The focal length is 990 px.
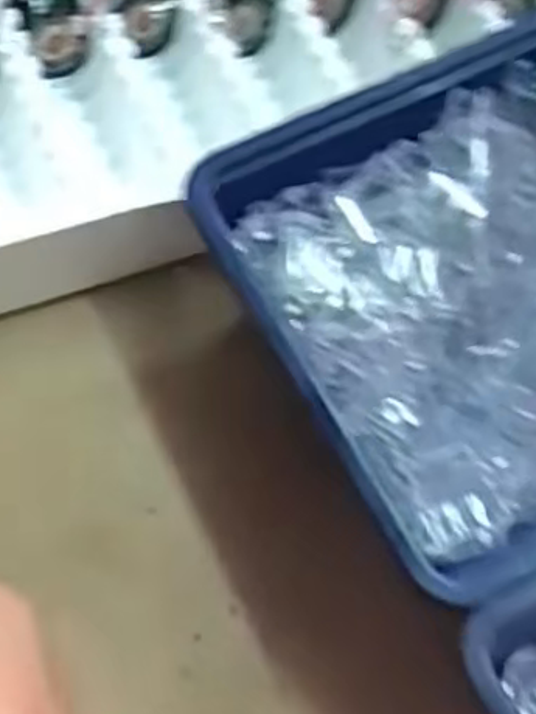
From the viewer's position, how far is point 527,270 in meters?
0.292

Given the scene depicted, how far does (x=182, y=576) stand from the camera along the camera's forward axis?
0.278 meters

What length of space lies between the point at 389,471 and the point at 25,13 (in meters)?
0.198

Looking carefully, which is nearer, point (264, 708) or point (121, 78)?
point (264, 708)

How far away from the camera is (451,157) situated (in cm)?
29.3

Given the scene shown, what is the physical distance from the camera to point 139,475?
289 millimetres

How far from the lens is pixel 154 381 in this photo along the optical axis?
306 mm

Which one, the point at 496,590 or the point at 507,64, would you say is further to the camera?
the point at 507,64

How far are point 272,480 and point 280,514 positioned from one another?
0.036ft

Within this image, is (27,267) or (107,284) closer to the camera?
(27,267)

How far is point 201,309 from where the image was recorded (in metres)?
0.322

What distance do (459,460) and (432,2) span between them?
191 millimetres

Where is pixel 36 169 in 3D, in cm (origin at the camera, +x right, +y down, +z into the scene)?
(-7.2, -5.8, 30.8)

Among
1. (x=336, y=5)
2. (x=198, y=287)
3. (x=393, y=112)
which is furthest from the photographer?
(x=336, y=5)

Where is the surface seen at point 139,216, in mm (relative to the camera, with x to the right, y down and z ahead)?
(-38, -41, 292)

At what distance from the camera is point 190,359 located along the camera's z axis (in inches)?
12.32

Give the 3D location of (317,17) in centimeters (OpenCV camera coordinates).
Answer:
(1.7, -11.8, 35.6)

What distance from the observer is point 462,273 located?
0.287 meters

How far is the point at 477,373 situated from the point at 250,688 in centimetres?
11.0

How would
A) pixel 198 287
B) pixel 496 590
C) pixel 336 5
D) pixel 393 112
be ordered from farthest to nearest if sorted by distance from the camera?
pixel 336 5 → pixel 198 287 → pixel 393 112 → pixel 496 590

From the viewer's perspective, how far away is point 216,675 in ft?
0.878

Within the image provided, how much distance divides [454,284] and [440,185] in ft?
0.093

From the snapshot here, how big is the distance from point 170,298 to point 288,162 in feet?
0.208
